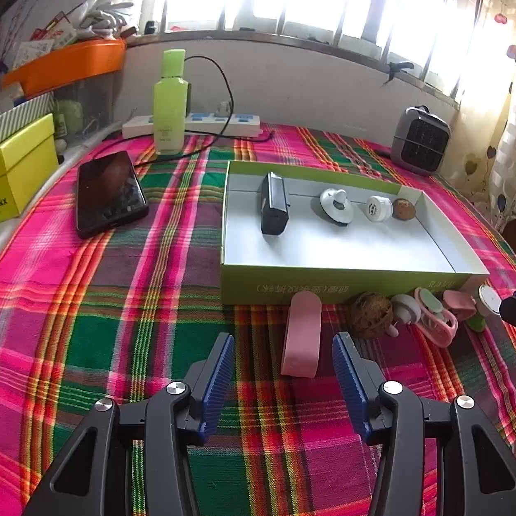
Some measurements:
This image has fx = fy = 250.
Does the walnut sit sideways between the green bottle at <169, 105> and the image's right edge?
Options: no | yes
yes
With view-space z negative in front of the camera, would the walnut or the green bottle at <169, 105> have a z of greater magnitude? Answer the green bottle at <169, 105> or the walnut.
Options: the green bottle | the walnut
the green bottle
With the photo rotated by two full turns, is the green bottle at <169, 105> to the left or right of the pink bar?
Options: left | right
left
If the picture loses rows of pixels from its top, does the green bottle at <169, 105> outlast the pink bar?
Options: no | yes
no
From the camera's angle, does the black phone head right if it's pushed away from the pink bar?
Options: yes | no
no
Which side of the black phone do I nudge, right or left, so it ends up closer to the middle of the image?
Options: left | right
left
